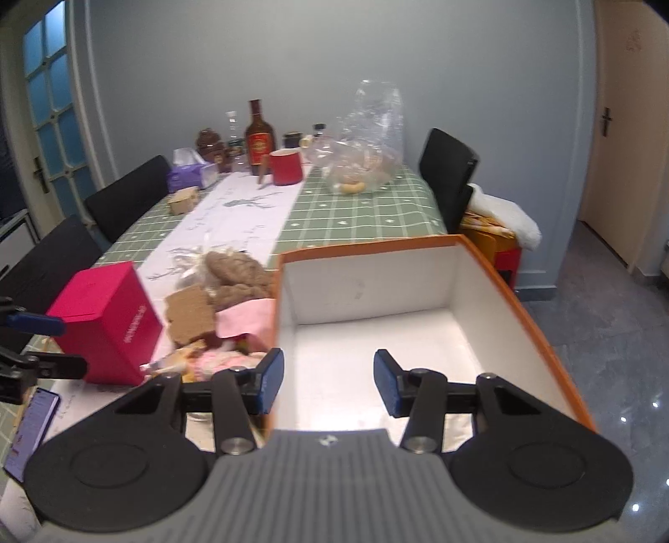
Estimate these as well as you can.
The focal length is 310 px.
Tell me whether the magenta box at (108, 313) has to head closer to the camera or farther from the camera to reach the red mug at (284, 161). Answer: Farther.
Horizontal position check: is the magenta box at (108, 313) right or left of the red mug at (284, 161) in the image? Answer: Left.
Is the orange-rimmed box at (428, 300) positioned on the right or on the left of the red mug at (284, 161), as seen in the image? Answer: Right.
Looking at the frame, which way is the red mug at (284, 161) from the orange-rimmed box at (428, 300), up or down? Answer: Up.
Compared with the red mug at (284, 161), is the orange-rimmed box at (428, 300) farther from the camera or closer to it? Answer: Closer.
